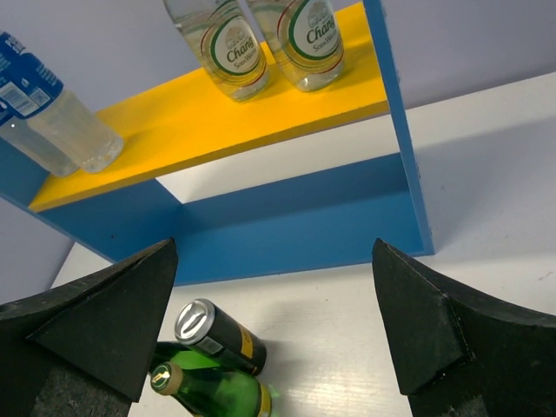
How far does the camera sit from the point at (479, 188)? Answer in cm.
50.3

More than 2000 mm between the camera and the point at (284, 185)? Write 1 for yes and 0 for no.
0

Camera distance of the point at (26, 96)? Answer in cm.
35.3

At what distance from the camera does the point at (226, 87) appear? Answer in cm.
36.4

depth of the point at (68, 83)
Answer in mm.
712

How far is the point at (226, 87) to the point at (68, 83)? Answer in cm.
54.2

